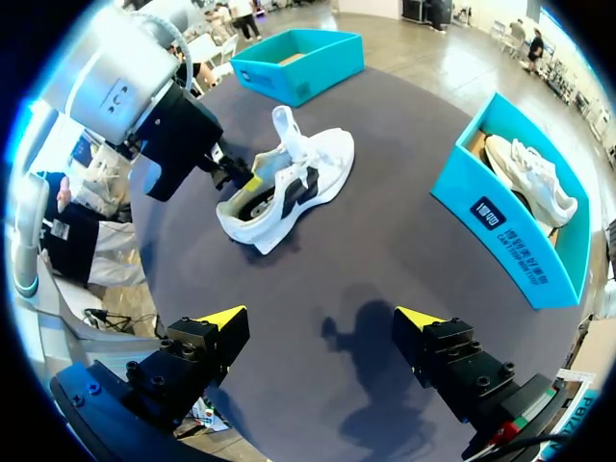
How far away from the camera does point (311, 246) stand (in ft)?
1.16

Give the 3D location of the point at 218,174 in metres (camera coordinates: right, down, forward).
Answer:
(-0.100, -0.060, 0.171)

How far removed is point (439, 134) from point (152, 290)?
83.6 cm

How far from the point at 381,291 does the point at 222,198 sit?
0.39 meters

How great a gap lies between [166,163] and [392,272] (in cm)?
34.2

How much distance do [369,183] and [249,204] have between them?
224 millimetres

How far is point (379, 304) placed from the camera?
12.03 inches

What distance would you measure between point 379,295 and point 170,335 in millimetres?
300

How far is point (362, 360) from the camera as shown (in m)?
0.28

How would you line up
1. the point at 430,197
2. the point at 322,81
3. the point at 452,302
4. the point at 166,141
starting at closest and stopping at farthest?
1. the point at 166,141
2. the point at 452,302
3. the point at 430,197
4. the point at 322,81

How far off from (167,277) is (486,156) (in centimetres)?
83.0

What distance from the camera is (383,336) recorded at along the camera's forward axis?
0.29 meters

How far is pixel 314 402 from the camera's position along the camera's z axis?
0.27 metres

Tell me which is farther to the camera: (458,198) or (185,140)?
(458,198)

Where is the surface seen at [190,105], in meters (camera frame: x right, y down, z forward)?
(-0.114, -0.113, 0.120)

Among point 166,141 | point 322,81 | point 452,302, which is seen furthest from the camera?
point 322,81

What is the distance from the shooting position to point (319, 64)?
39.4 cm

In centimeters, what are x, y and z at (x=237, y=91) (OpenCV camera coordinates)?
(-32.4, -55.5, 58.0)

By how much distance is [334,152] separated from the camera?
320 millimetres

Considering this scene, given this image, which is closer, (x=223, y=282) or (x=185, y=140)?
(x=185, y=140)

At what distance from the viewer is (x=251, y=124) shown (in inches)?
19.15

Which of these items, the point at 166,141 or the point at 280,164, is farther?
the point at 280,164

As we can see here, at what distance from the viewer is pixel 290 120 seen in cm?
23.7
